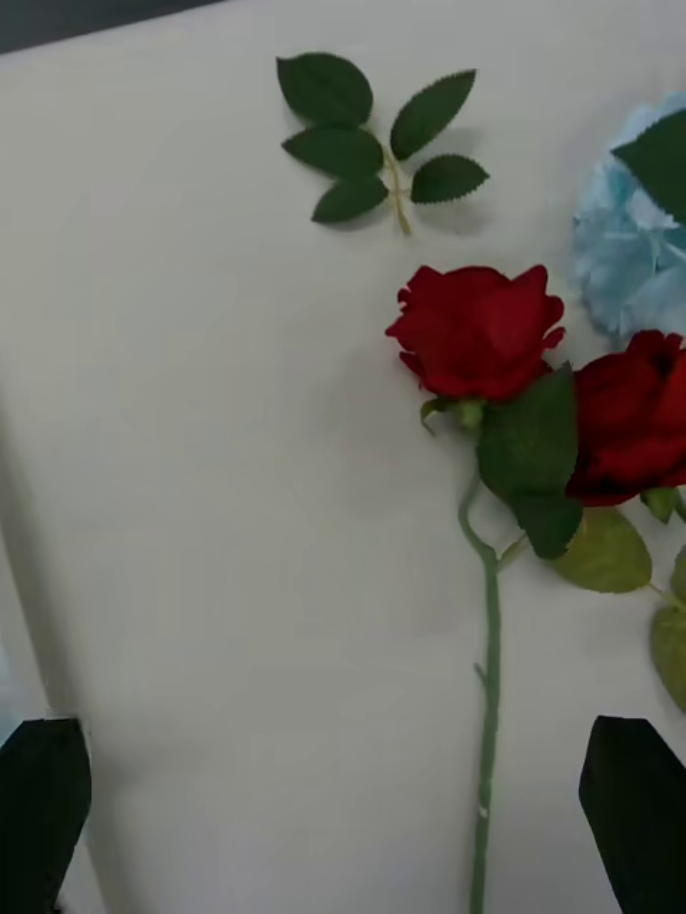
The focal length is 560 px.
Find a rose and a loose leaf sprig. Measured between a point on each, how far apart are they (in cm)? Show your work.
Rose: pixel (476, 330), depth ≈ 25.1 cm
Loose leaf sprig: pixel (370, 139), depth ≈ 32.9 cm
Gap across the image ≈ 13.9 cm
Depth gap = 32.9 - 25.1 = 7.8 cm
Distance = √(gap across the image² + depth gap²) = √(13.9² + 7.8²) = 15.9 cm
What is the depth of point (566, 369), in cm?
23.8
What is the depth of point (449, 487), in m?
0.296
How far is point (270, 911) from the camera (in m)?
0.246
